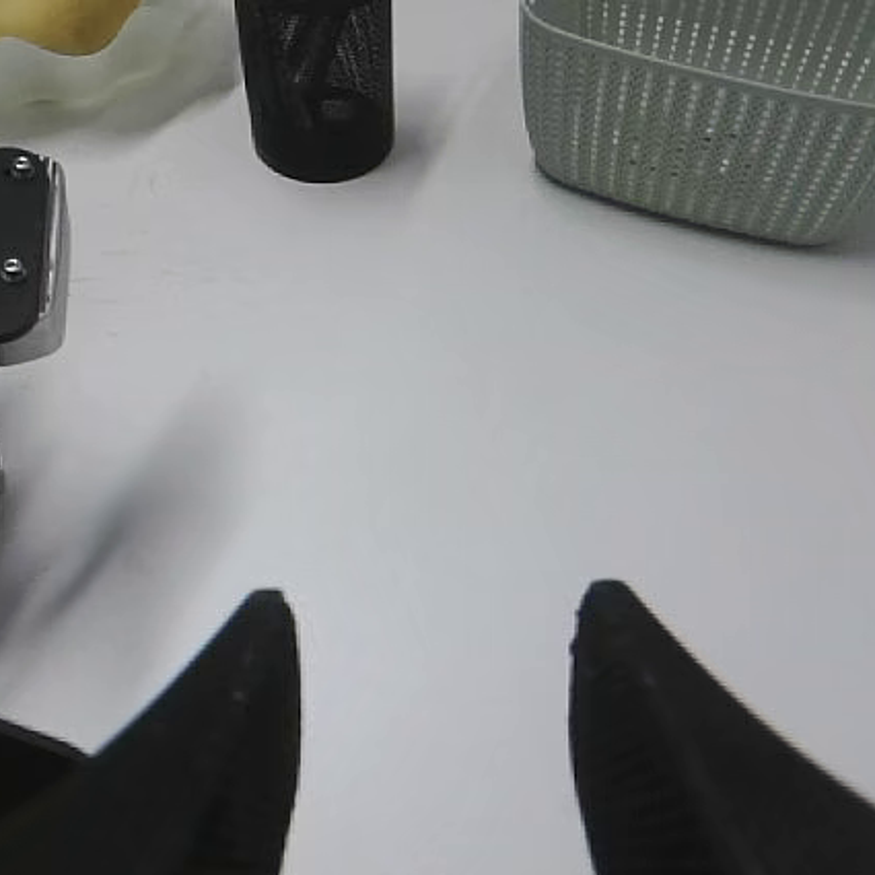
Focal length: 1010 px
Operator: Report the horizontal and vertical correction that brings the gripper in line with the basket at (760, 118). Answer in centimetres.
Robot: right 14.9 cm; up 2.3 cm
Operator: Would moving the gripper 20 cm in its pointing direction leave it still before the basket? (yes/no)
Robot: yes
